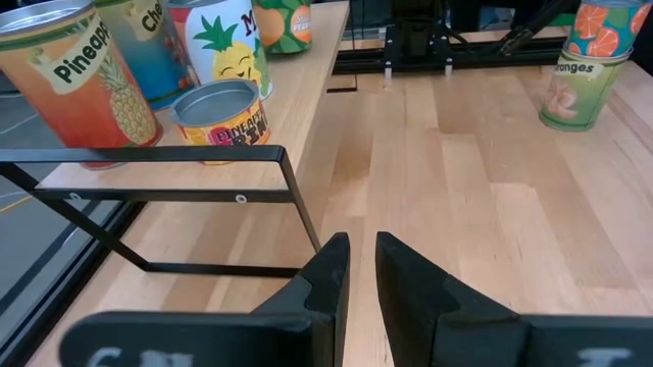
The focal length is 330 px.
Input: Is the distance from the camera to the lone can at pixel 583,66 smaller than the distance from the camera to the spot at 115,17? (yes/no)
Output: No.
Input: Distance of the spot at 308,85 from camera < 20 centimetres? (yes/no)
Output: No.
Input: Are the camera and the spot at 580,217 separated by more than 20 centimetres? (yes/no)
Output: Yes.
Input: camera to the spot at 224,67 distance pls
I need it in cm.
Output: 25.8
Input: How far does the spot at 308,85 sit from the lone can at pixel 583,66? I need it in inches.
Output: 13.0
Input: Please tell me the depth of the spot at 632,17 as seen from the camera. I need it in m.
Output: 0.342
